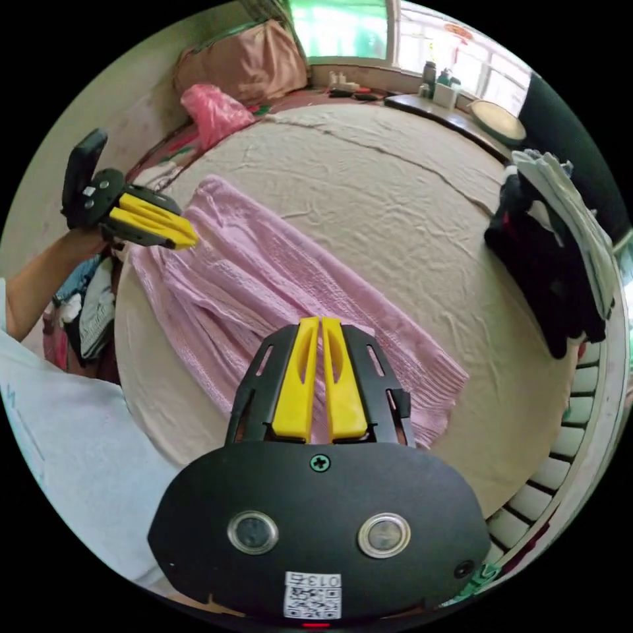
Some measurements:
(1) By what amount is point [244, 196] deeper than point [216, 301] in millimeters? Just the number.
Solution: 44
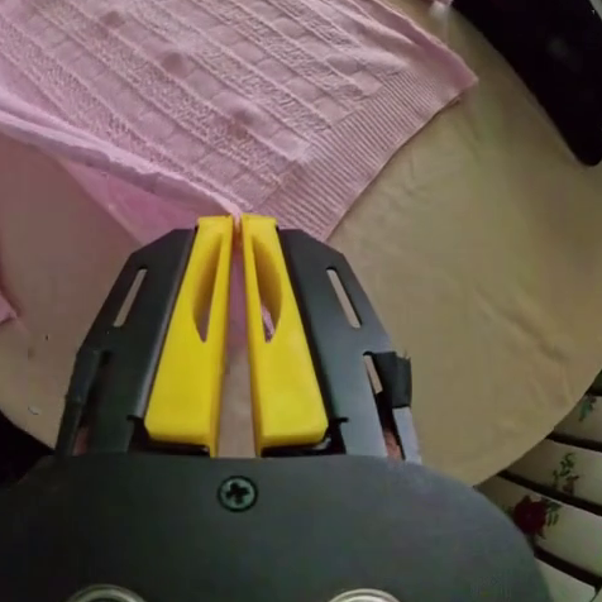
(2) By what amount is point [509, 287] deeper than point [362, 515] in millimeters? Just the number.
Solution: 270
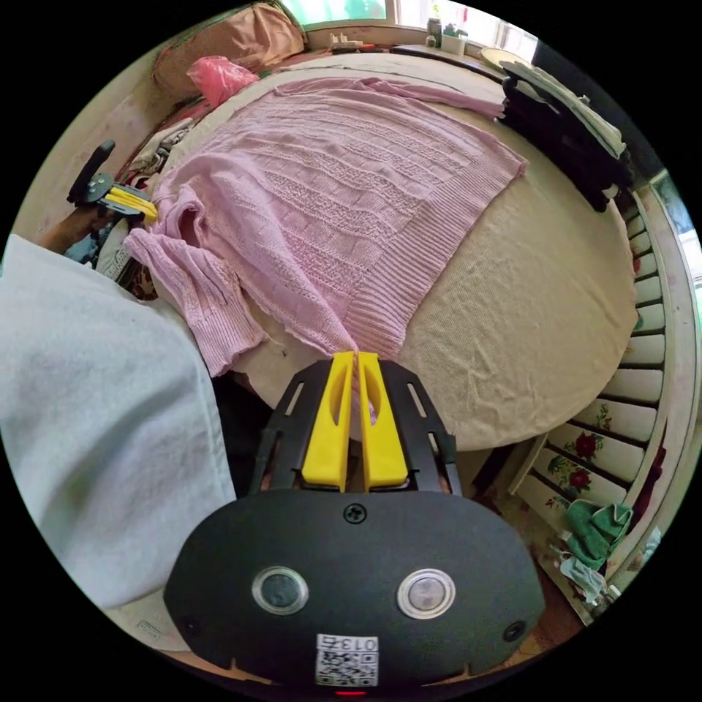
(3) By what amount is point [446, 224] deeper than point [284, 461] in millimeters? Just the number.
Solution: 108
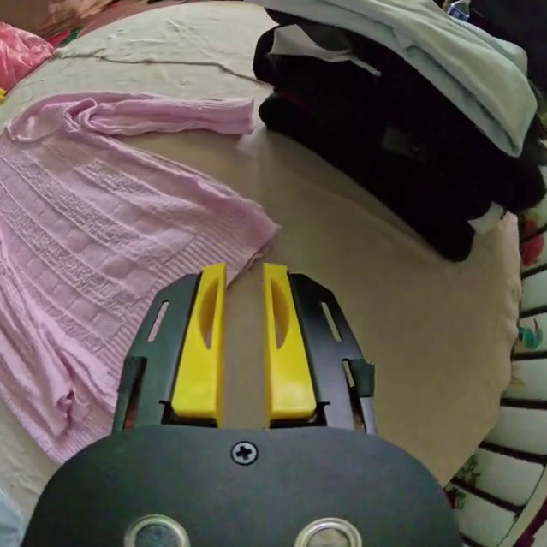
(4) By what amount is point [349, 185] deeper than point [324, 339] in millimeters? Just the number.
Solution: 176
